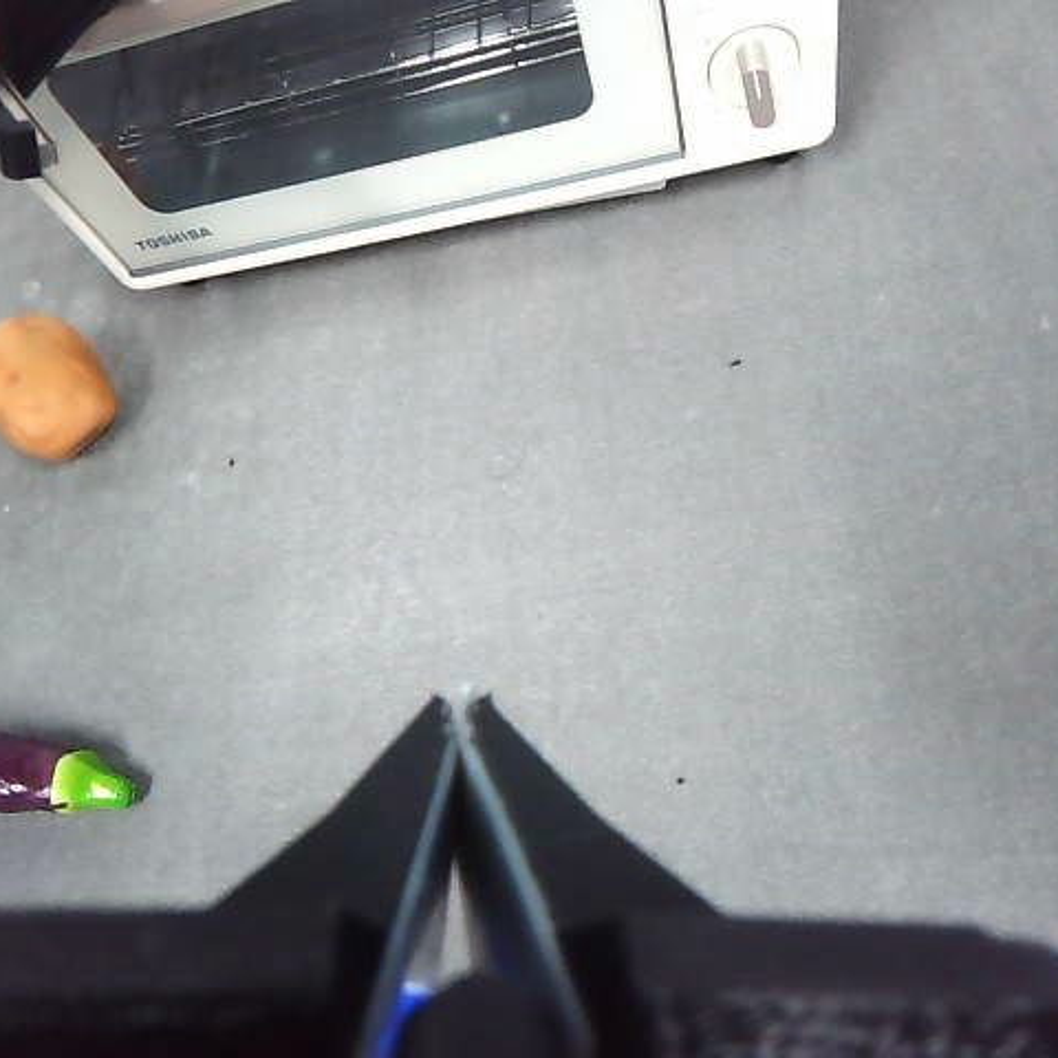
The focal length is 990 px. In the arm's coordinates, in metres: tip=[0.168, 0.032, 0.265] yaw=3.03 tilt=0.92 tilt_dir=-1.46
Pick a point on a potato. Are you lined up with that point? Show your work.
Potato: at (45, 391)
Where the gripper would land if lowered vertically: (658, 950)
Offset right in the picture ~ -0.268 m
Offset up in the picture ~ 0.249 m
Picture right, in the arm's axes = (cos(yaw), sin(yaw)) = (cos(3.03), sin(3.03)) = (-0.994, 0.111)
Picture up, in the arm's axes = (-sin(yaw), cos(yaw)) = (-0.111, -0.994)
Move = offset right * picture right + offset up * picture up = -0.268 * (-0.994, 0.111) + 0.249 * (-0.111, -0.994) = (0.239, -0.277) m
New position = tip + move = (0.168, 0.032) + (0.239, -0.277) = (0.407, -0.245) m
Distance to move = sqrt(0.239**2 + (-0.277)**2) = 0.366 m
Lined up (within 0.02 m)? 0.366 >= 0.02, so no
